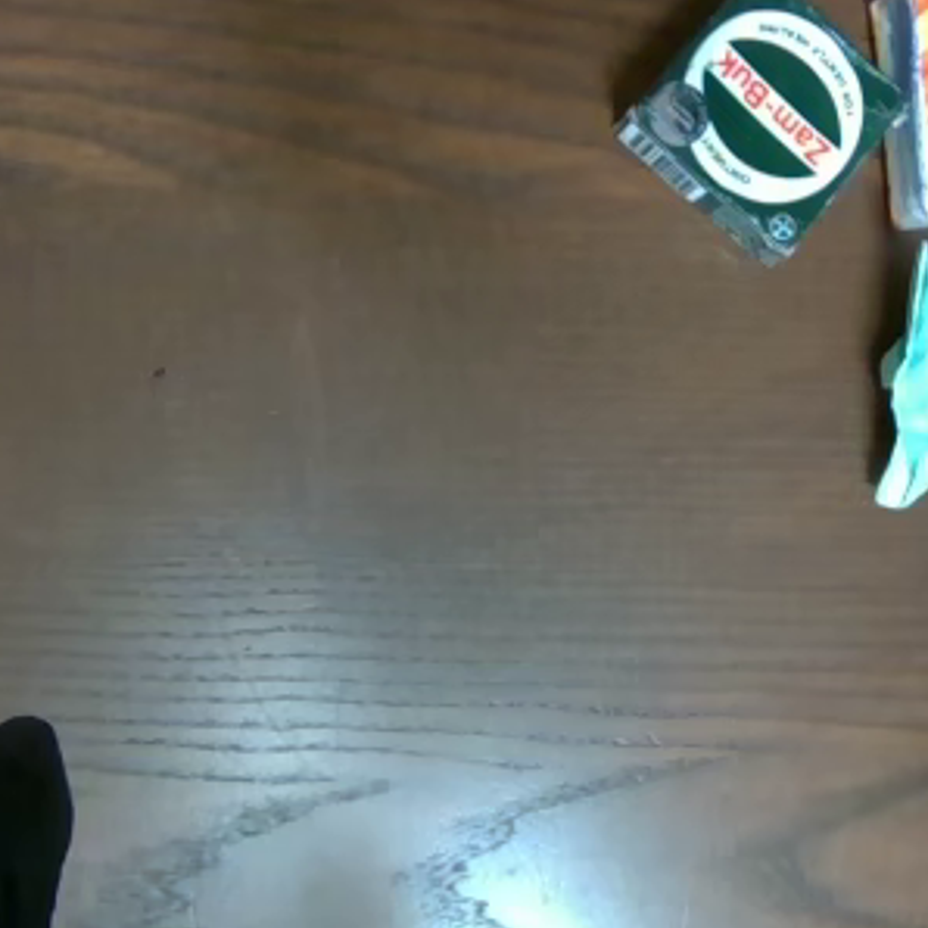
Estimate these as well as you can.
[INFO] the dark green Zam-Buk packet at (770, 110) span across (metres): 0.061
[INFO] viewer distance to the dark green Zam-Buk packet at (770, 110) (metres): 0.297
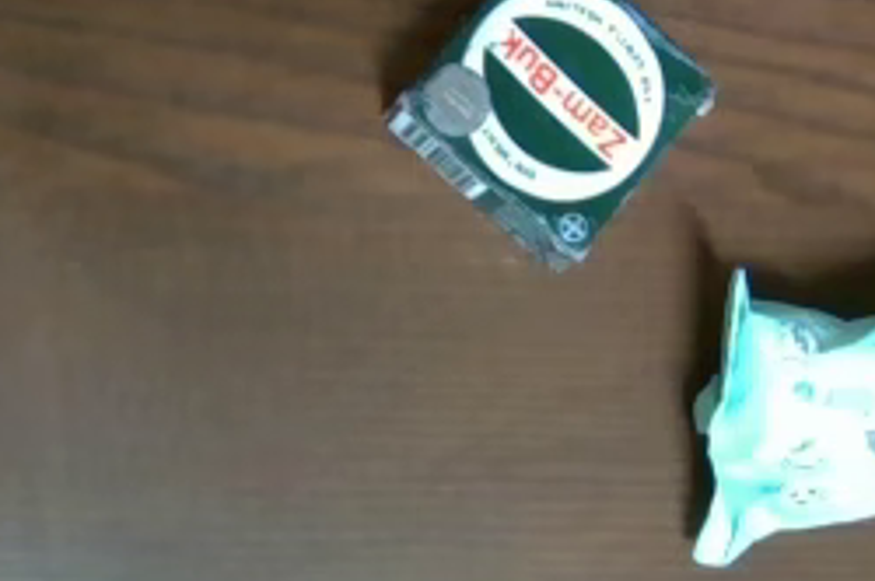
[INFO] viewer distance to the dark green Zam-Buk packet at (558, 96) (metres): 0.297
